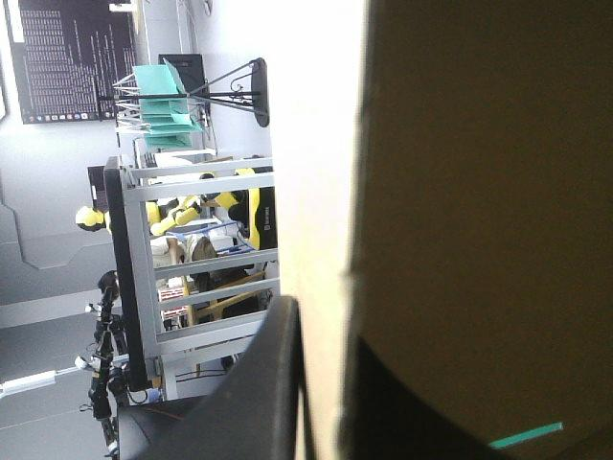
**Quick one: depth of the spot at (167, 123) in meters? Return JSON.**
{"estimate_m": 3.15}

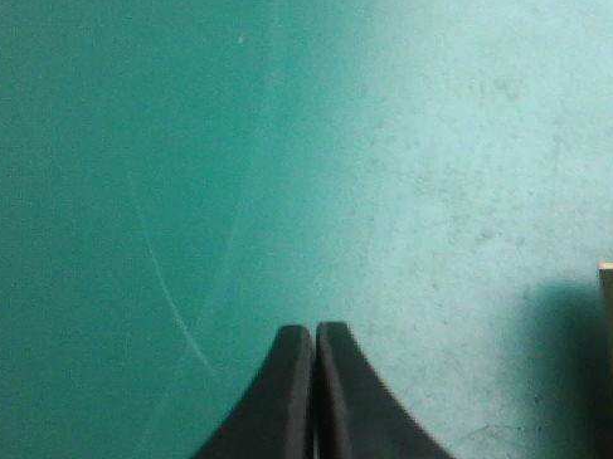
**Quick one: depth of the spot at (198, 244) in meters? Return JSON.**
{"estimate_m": 0.31}

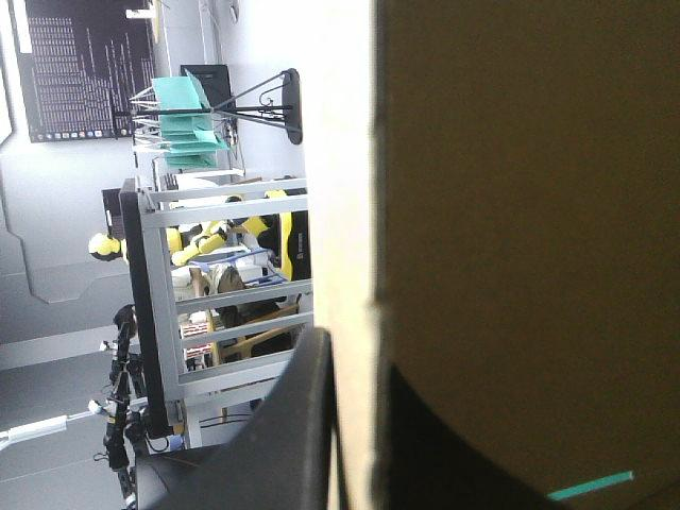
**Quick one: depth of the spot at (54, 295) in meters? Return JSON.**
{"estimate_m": 4.07}

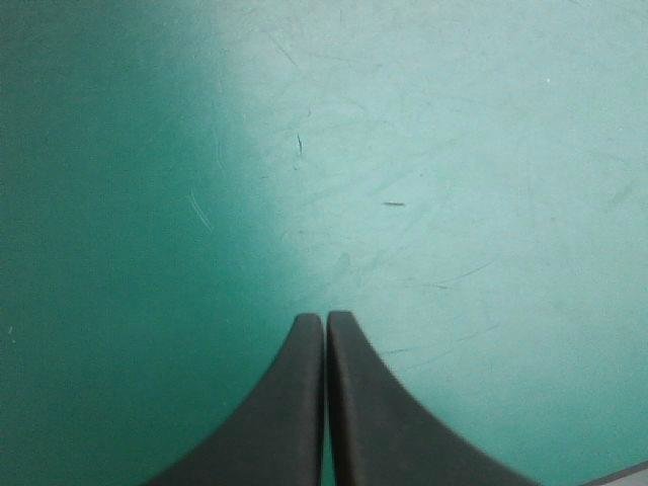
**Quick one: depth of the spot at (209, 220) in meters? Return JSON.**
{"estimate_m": 0.21}

